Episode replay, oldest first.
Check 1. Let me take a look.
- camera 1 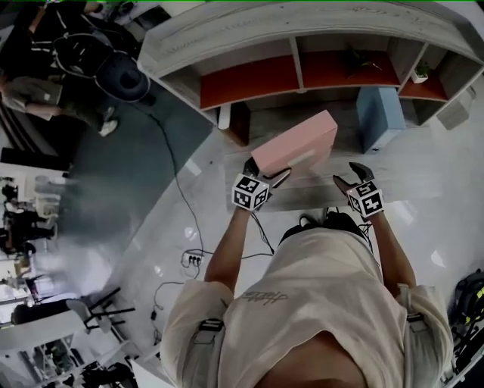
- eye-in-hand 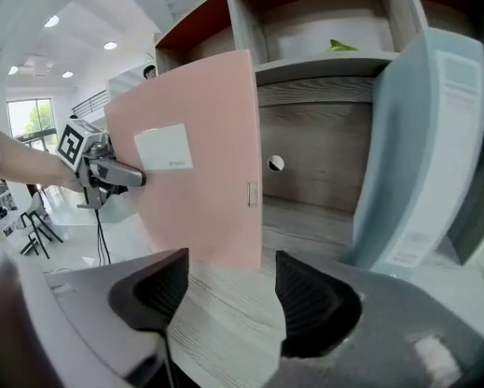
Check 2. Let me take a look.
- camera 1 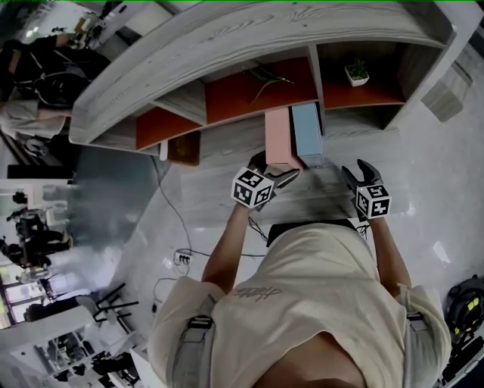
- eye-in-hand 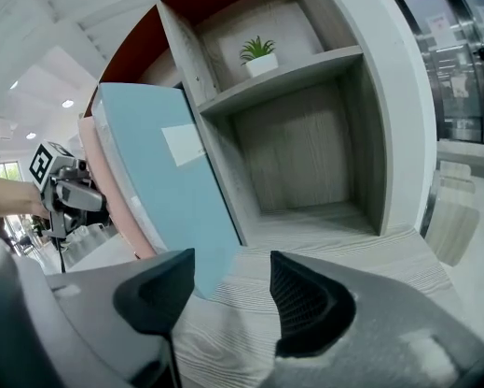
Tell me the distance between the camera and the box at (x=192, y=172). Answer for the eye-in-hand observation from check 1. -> approx. 6.7 inches
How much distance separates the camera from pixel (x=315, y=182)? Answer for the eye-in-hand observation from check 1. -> approx. 14.6 inches
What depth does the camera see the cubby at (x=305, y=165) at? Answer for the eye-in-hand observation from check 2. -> approx. 12.0 inches
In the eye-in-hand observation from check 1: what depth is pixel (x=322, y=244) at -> approx. 11.0 inches
